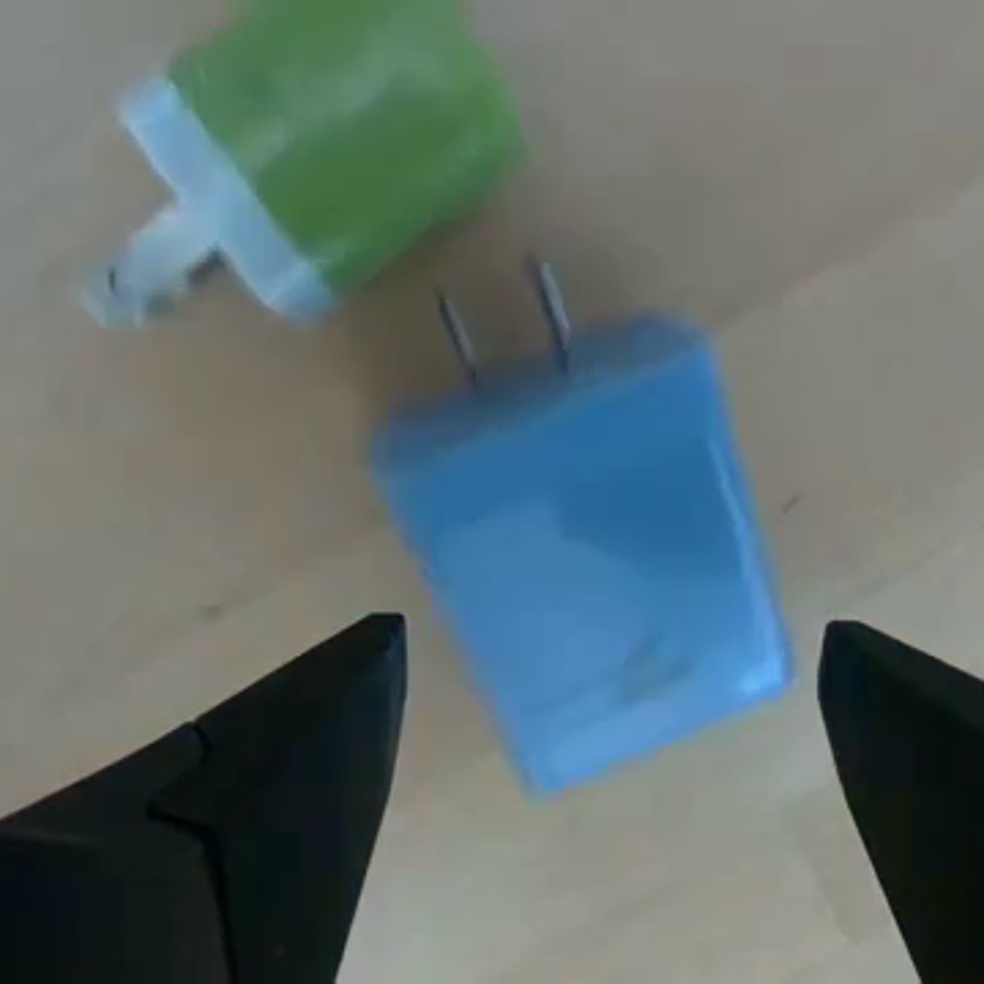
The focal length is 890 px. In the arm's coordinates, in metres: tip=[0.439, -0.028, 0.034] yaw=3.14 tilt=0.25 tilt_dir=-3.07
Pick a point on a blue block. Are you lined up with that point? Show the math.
Blue block: at (564, 487)
Spot straight below the gripper: (587, 623)
Gap right in the picture ≈ -0.004 m
Gap up in the picture ≈ 0.020 m
Picture right, in the arm's axes = (cos(yaw), sin(yaw)) = (cos(3.14), sin(3.14)) = (-1.000, 0.002)
Picture up, in the arm's axes = (-sin(yaw), cos(yaw)) = (-0.002, -1.000)
Move = gap right · picture right + gap up · picture up = -0.004 · (-1.000, 0.002) + 0.020 · (-0.002, -1.000) = (0.004, -0.020) m
Target = tip + move = (0.439, -0.028) + (0.004, -0.020) = (0.443, -0.048) m
Distance to move = √(0.004² + (-0.020)²) = 0.02040 m
Lined up (within 0.02 m)? 0.02040 ≥ 0.02, so no
